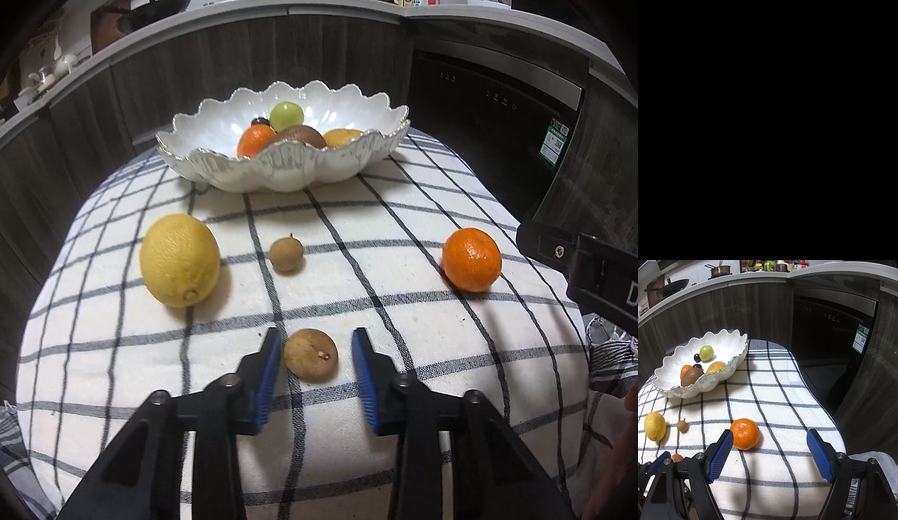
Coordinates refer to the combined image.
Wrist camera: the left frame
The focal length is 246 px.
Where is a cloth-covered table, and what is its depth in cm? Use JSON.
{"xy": [399, 224], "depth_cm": 19.8}
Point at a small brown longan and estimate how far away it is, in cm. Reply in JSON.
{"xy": [311, 355], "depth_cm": 10.8}
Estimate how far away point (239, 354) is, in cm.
12.9
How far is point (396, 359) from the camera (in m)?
0.127
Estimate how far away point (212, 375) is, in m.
0.120
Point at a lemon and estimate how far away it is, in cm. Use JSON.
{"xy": [179, 260], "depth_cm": 11.7}
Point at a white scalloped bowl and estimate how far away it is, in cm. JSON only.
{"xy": [223, 169], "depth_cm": 15.9}
